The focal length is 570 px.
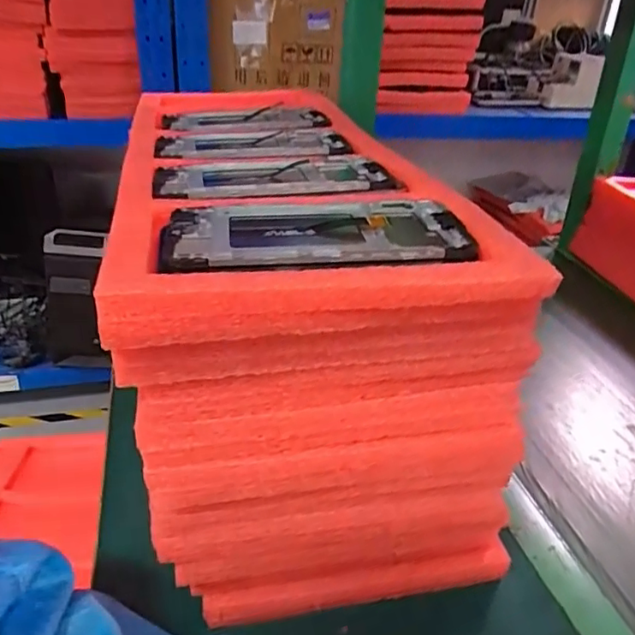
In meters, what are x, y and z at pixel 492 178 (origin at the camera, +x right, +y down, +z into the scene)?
(0.642, -0.510, 2.107)

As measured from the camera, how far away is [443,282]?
9.94 inches

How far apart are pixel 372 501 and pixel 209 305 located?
0.16m

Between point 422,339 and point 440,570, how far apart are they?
20.0cm

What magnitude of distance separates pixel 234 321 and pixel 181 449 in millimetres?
82

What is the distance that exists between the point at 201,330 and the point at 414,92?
4.761 ft

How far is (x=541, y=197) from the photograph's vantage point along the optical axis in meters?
2.04

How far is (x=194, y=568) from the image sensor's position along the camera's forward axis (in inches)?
13.11

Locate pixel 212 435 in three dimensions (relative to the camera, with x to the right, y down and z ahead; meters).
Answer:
(-0.052, 0.059, 0.286)

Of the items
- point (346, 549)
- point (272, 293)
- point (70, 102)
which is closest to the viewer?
point (272, 293)

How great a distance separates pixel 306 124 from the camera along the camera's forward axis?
0.56 m

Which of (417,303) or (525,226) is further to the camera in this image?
(525,226)

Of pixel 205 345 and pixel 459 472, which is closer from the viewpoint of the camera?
pixel 205 345

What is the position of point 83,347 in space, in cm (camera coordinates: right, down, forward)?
(-68.1, 8.8, 167.0)

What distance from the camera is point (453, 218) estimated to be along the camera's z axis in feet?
1.05

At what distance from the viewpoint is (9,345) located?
1722 mm

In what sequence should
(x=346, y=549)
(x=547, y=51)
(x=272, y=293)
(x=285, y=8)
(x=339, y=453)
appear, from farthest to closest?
1. (x=547, y=51)
2. (x=285, y=8)
3. (x=346, y=549)
4. (x=339, y=453)
5. (x=272, y=293)

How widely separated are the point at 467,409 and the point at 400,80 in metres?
1.37

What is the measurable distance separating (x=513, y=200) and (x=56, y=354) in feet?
5.30

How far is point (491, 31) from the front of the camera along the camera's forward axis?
1872 mm

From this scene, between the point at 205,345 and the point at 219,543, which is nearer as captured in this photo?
the point at 205,345

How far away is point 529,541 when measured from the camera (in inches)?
17.33

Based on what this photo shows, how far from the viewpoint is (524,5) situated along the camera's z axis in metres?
1.93
